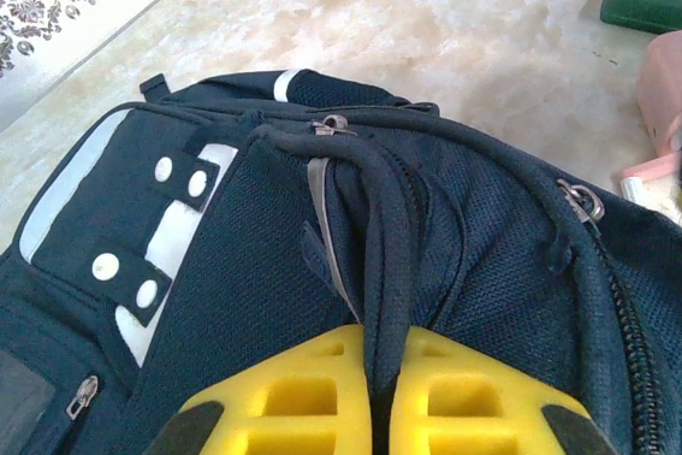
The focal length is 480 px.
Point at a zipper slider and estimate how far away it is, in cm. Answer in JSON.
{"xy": [89, 386], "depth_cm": 22.1}
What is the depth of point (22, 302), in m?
0.26
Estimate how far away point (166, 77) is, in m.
0.46
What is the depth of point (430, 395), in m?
0.07
